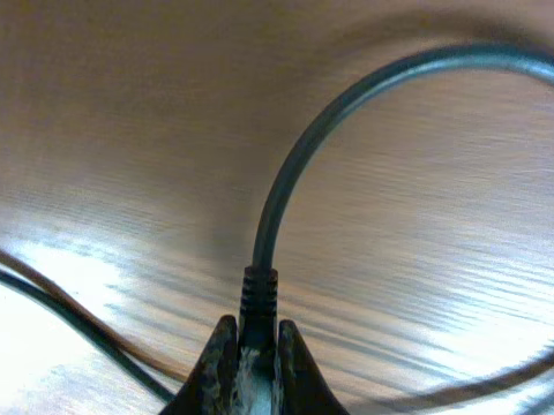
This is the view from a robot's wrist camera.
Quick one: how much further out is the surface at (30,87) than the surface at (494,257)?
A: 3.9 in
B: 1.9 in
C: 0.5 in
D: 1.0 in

D: 1.0 in

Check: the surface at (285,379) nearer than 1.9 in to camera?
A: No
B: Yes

A: No

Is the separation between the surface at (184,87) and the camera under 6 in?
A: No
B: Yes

B: Yes

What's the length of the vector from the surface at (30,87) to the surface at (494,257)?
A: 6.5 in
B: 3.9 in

A: 6.5 in

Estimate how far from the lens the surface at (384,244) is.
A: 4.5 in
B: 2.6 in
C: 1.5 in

A: 4.5 in

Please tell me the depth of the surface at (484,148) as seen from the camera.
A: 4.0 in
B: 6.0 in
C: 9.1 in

A: 4.0 in

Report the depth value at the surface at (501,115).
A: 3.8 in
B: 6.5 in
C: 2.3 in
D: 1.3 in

A: 3.8 in

